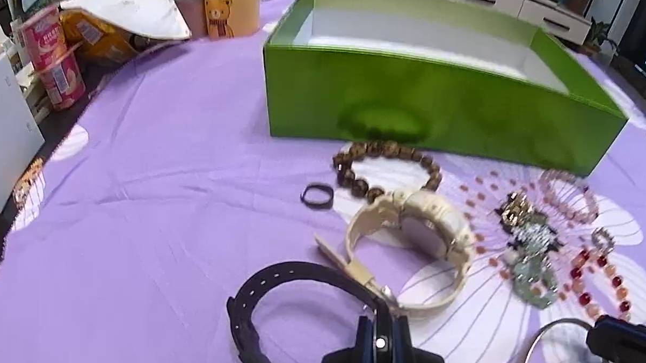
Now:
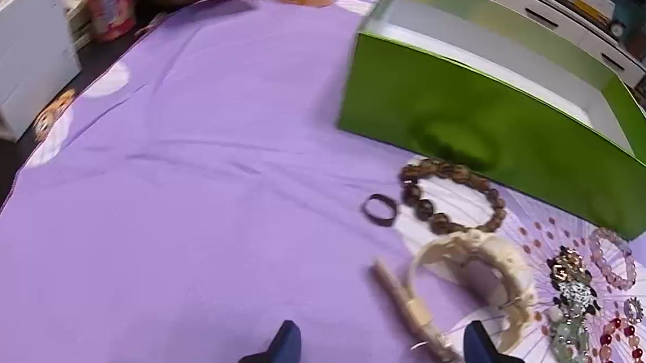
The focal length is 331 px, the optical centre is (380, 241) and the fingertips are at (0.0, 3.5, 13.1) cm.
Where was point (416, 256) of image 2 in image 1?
[349, 227]
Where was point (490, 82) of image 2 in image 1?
[406, 62]
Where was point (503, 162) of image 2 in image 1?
[435, 131]
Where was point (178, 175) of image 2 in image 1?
[139, 209]
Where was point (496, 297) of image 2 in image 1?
[441, 250]
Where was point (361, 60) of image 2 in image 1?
[274, 71]
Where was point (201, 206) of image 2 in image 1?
[162, 229]
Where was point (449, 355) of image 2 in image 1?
[401, 312]
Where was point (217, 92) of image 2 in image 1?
[164, 132]
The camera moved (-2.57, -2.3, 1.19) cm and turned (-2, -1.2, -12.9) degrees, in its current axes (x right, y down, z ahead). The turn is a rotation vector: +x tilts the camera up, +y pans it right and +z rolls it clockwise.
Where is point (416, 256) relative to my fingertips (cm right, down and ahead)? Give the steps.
Match in image 1: (349, 227)
Lens distortion: small
Without the rotation = (349, 227) rotated by (2, 1.2, 12.9) degrees = (361, 210)
Disparity in x = 361 - 416 = -55 px
Pixels from centre = 361 - 380 = -19 px
Depth = (focal length * move right - pixels from centre * move ahead) / disparity = (331 * (-2.57) - (-19) * 1.19) / (-55) = (-850.67 - (-22.61)) / (-55) = -828.06 / (-55) = 15.1 cm
Right of the camera = (x - centre x) * depth / focal length = (416 - 380) * 15.1 / 331 = 1.6 cm
Down from the camera = (y - centre y) * depth / focal length = (256 - 241) * 15.1 / 331 = 0.7 cm
From the fingertips = (right, down, depth) - fingertips = (1.6, 0.7, 15.1) - (0.0, 3.5, 13.1) = (1.6, -2.8, 2.0) cm
Between the fingers? no
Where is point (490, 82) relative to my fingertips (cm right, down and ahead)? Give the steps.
Match in image 1: (406, 62)
Lens distortion: too large to triangulate
Estimated depth ≈ 15.7 cm
Right of the camera ≈ 5.9 cm
Down from the camera ≈ -8.6 cm
From the fingertips = (right, down, depth) - fingertips = (5.9, -8.6, 15.7) - (0.0, 3.5, 13.1) = (5.9, -12.1, 2.6) cm
Between the fingers? no
